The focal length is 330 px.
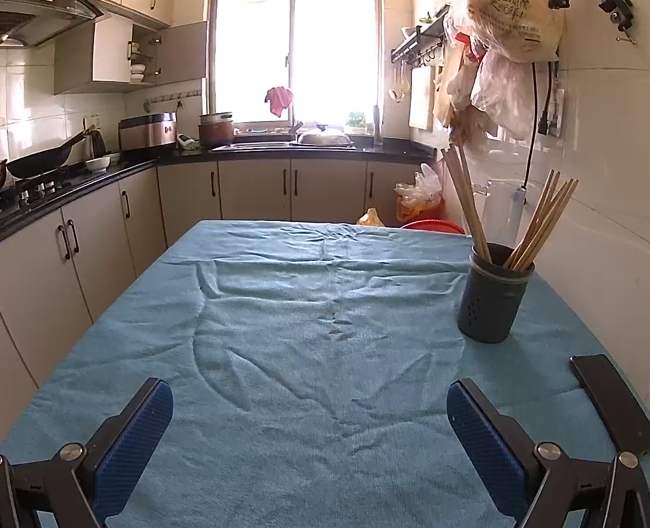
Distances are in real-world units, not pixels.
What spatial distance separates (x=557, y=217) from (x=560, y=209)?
12 mm

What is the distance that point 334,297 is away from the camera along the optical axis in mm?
428

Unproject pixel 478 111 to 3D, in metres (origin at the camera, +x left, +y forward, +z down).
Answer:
(-0.516, 0.924, -0.518)

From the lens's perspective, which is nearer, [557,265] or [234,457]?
[234,457]

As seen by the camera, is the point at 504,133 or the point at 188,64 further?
the point at 188,64

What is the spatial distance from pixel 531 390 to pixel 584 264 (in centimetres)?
41.7

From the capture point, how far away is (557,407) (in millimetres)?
250

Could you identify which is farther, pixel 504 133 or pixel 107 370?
pixel 504 133

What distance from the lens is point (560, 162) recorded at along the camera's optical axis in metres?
0.58

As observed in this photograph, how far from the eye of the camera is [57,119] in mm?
1189

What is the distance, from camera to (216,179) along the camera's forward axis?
155.8 cm

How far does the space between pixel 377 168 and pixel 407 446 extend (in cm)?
145.4

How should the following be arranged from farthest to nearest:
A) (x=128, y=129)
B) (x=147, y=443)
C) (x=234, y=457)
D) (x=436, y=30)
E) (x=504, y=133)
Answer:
(x=128, y=129) → (x=436, y=30) → (x=504, y=133) → (x=234, y=457) → (x=147, y=443)

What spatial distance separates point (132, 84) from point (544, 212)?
2.18m

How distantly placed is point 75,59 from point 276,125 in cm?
135.2

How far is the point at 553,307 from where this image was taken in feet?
1.42

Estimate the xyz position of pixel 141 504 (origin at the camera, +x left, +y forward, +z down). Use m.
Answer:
(0.126, 0.153, 0.165)

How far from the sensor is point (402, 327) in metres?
0.38

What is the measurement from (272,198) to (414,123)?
91.5cm

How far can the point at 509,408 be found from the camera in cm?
25.6

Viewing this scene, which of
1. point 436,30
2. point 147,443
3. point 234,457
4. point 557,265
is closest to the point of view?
point 147,443

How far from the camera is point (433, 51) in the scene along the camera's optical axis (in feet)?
4.32

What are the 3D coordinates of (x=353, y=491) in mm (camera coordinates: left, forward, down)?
(-22, 188, 159)
